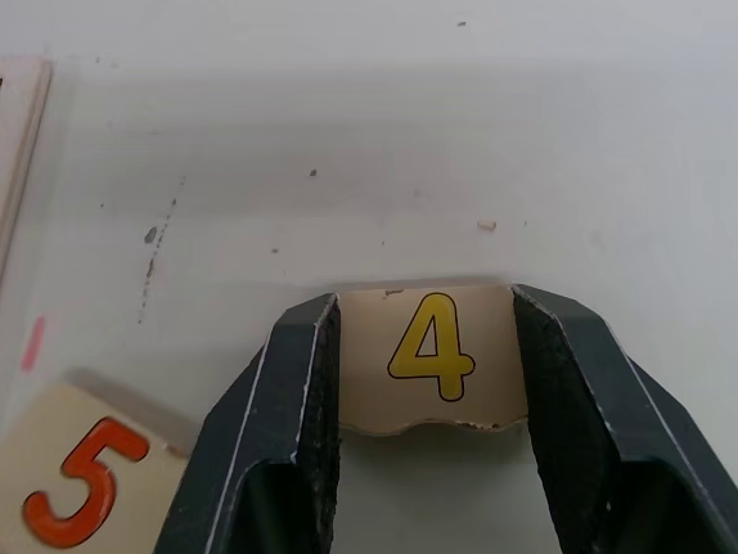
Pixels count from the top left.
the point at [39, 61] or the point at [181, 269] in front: the point at [181, 269]
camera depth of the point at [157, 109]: 0.13 m
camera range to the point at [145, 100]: 0.13 m
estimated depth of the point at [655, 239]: 0.11 m
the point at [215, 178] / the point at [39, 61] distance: 0.06 m
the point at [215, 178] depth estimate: 0.12 m
